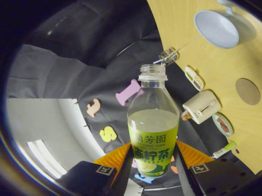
Q1. Give me the range from the camera to the small toaster at <201, 106>. A rough figure will do.
A1. 41 cm

Q2. From the camera's viewpoint, is the uncapped juice bottle at <153, 123> closer in than the spot at pixel <82, 122>? True or false?
A2. true

Q3. I need to know which is nearer the camera, the spot at pixel <118, 75> or the spot at pixel <152, 86>.
A3. the spot at pixel <152, 86>

Q4. Looking at this photo, what's the depth of the spot at pixel <160, 114>? A rough figure will do.
A4. 9 cm

Q5. i need the depth for the spot at pixel <108, 56>
A rough figure will do.
A5. 92 cm

Q6. Determine whether the spot at pixel <174, 32> is located at a distance greater than 60 cm from the camera. True or false?
A6. false

